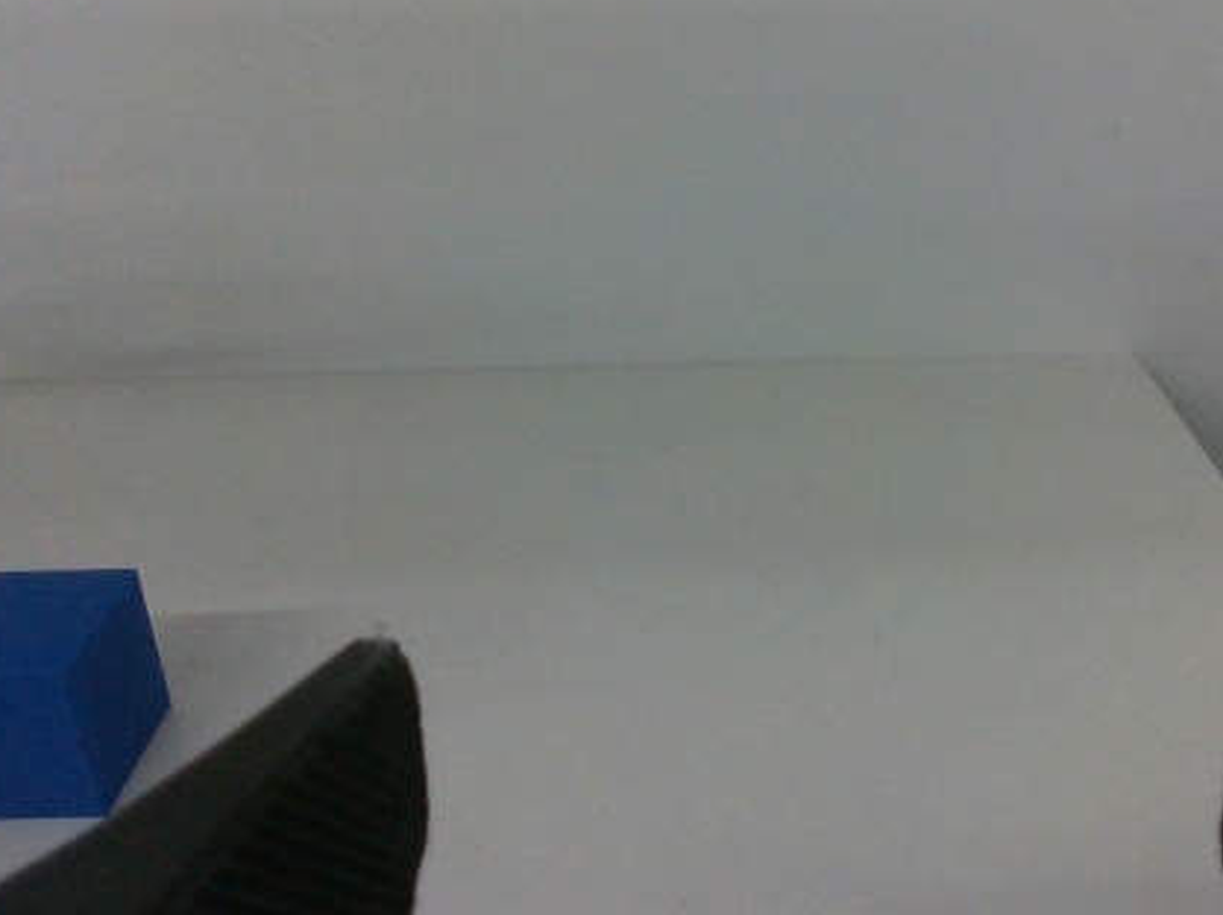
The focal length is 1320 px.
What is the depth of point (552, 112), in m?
0.613
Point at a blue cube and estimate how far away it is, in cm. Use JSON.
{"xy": [21, 696], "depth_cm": 35.2}
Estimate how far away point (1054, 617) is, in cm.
46.2
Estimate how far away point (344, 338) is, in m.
0.656
